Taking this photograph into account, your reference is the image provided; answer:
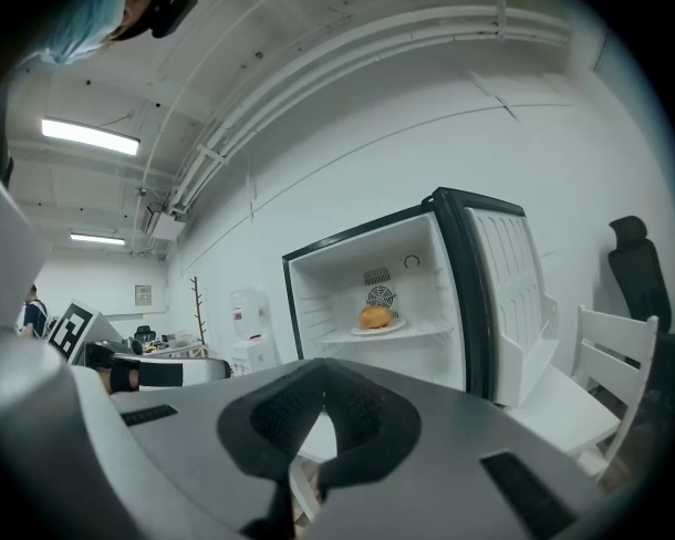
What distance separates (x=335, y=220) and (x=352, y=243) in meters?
0.842

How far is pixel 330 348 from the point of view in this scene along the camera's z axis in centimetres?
51.7

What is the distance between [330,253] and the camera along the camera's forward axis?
43.9 centimetres

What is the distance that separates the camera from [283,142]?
58.97 inches

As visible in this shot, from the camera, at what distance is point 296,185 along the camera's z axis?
137.9cm

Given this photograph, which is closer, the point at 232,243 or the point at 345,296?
the point at 345,296

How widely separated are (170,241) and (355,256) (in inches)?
183.48

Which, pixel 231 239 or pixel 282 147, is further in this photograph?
pixel 231 239

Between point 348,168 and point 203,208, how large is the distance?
2.549 meters

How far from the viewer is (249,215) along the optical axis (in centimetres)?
161.1

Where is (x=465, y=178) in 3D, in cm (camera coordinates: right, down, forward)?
(78.3, -55.7, 82.7)

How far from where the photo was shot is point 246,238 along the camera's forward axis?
1.621m

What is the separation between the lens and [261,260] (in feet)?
4.850

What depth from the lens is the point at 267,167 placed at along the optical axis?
5.133 feet

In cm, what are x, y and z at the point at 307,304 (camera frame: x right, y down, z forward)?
(-8.8, 10.1, 47.2)

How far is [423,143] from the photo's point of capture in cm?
94.5

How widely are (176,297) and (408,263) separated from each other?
4182 mm

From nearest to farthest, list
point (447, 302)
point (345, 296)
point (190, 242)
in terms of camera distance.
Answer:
point (447, 302) → point (345, 296) → point (190, 242)

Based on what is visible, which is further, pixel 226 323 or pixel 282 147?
pixel 226 323

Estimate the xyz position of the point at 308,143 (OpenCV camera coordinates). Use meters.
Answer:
(-0.259, -1.196, 1.355)

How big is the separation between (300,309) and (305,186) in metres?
1.220

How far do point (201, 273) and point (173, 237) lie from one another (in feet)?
4.970

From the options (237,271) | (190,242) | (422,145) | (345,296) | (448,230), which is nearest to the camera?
(448,230)
